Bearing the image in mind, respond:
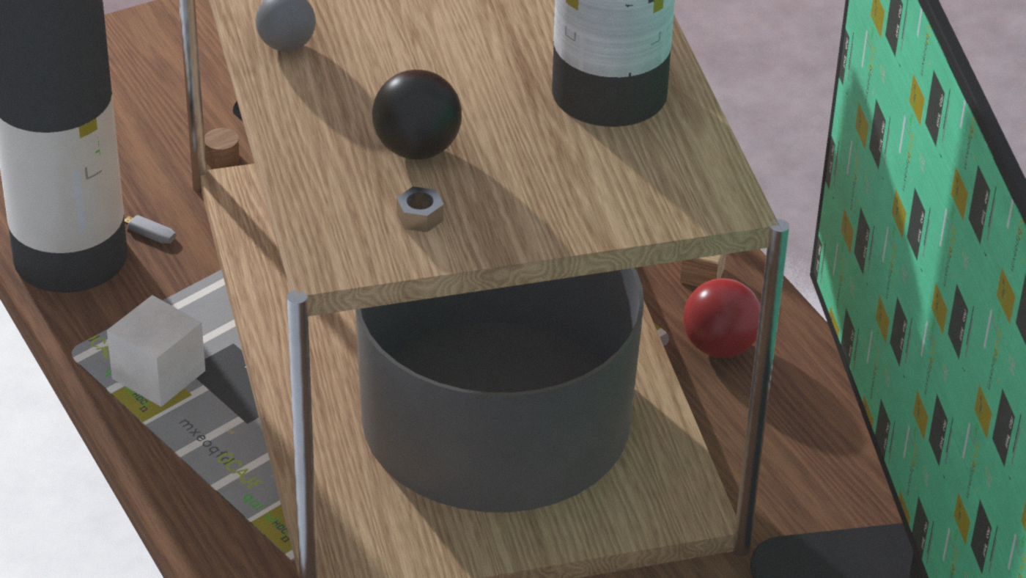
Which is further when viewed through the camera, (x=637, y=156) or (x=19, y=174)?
(x=19, y=174)

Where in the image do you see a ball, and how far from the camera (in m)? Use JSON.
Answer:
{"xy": [722, 317], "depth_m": 1.932}

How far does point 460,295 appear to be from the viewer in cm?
194.2

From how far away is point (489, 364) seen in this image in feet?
6.330

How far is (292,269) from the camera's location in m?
1.590

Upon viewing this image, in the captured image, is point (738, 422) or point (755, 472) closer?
point (755, 472)

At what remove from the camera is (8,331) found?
2.925m

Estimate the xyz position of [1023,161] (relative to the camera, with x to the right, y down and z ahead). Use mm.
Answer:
(618, -154, 3191)

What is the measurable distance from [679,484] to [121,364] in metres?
0.417

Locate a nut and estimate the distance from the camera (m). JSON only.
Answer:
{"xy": [420, 202], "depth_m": 1.631}

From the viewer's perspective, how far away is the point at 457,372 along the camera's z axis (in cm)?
192.3

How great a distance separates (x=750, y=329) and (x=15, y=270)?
1.859 feet

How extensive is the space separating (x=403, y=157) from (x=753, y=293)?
1.293ft

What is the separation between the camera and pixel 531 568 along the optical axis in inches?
70.33

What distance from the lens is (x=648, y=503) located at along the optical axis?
6.017 feet

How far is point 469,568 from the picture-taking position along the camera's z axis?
178.4 centimetres

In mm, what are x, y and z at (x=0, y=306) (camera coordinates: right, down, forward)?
(-575, 20, 2954)

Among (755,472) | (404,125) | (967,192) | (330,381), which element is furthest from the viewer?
(330,381)

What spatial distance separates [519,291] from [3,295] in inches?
15.97
